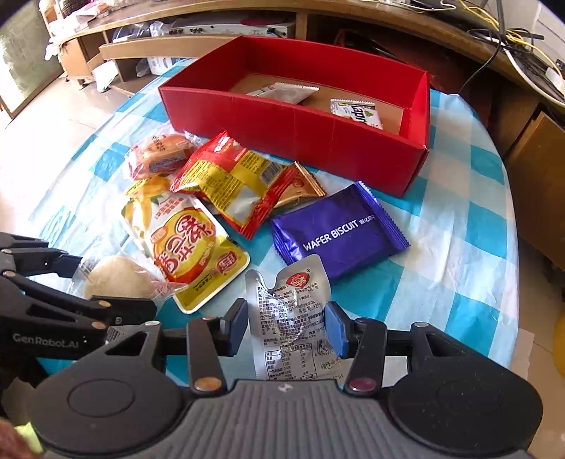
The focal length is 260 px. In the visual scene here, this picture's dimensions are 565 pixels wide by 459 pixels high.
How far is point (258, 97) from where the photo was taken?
20.8 cm

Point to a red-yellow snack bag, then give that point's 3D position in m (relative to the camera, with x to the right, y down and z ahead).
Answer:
(230, 180), at (-0.046, -0.054, 0.211)

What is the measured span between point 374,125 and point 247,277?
0.229m

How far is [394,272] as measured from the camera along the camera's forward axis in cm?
20.6

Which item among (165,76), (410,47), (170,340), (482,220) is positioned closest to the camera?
(170,340)

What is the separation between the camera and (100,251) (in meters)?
0.220

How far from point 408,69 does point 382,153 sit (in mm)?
184

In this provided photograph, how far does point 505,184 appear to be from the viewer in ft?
0.790

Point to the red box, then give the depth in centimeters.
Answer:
(292,123), 21.6 centimeters

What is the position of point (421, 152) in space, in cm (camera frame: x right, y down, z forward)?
(10.9, -7.4, 18.0)

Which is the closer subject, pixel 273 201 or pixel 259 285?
pixel 259 285

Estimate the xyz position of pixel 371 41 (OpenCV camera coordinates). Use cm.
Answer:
(15.2, -35.8, 34.2)

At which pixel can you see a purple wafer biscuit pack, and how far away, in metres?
[338, 232], 0.210 metres

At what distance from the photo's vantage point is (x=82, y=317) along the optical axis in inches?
3.61

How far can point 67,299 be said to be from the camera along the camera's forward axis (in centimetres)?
9.7

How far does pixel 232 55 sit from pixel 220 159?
22.8cm

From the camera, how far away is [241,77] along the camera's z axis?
349mm

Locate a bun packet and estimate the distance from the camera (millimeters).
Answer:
(159,155), 224 millimeters

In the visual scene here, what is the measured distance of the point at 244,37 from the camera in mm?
307

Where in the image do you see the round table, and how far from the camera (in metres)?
[465,211], 0.229 metres

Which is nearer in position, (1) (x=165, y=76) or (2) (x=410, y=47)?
(2) (x=410, y=47)

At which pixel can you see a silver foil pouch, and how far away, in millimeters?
(292,324), 135 millimeters

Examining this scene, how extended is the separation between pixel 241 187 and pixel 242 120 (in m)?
0.079
